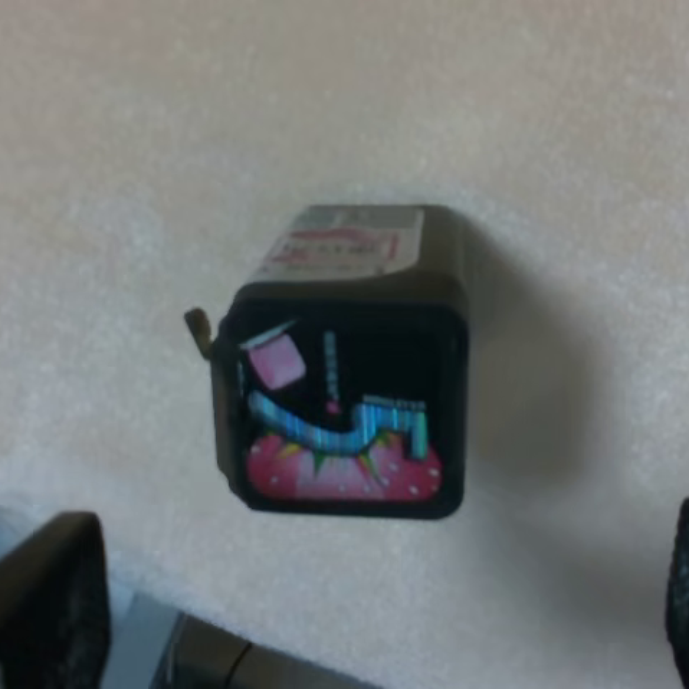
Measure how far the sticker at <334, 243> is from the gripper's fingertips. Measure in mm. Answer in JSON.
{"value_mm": 75}
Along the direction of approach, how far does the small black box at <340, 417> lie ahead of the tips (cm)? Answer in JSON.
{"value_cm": 3}
